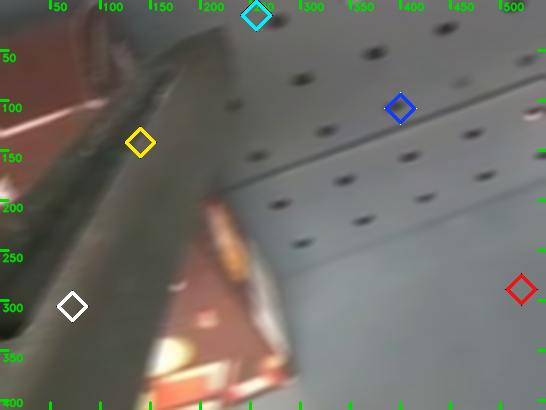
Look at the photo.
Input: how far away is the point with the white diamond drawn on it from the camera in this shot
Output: In this image, the depth of the point with the white diamond drawn on it is roughly 9.1 cm.
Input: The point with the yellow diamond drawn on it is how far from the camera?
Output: The z-distance from the camera to the point with the yellow diamond drawn on it is 10.5 cm.
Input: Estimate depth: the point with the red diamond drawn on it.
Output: The point with the red diamond drawn on it lies at roughly 32.8 cm from the camera.
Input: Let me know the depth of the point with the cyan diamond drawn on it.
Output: Looking through the camera, the point with the cyan diamond drawn on it is about 27.0 cm away.
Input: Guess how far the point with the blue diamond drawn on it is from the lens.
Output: The z-distance from the camera to the point with the blue diamond drawn on it is 30.6 cm.
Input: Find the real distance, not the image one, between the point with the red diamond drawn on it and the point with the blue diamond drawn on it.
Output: Measured in 3D, the distance from the point with the red diamond drawn on it to the point with the blue diamond drawn on it is 8.1 cm.
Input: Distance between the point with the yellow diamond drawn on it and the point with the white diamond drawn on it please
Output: The straight-line distance between the point with the yellow diamond drawn on it and the point with the white diamond drawn on it is 2.1 cm.
